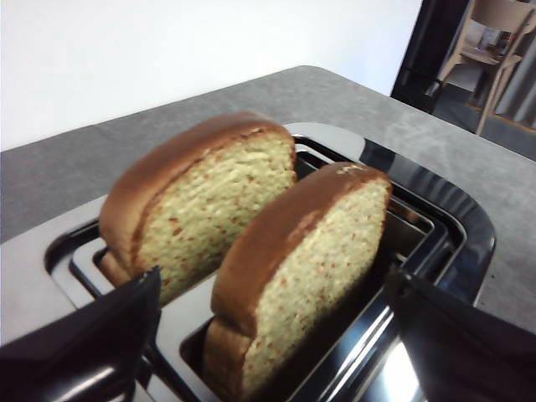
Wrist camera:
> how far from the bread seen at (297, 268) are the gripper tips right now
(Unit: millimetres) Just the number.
11
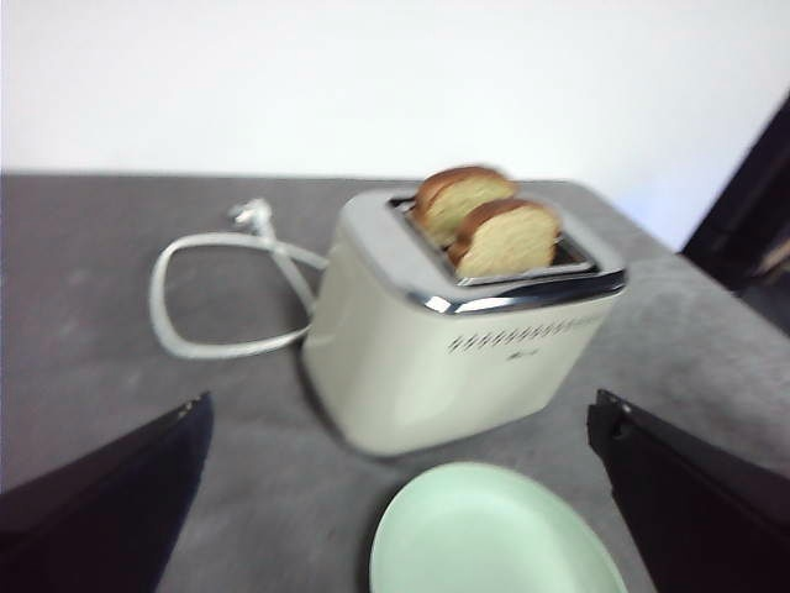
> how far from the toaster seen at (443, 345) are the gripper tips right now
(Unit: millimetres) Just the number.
270
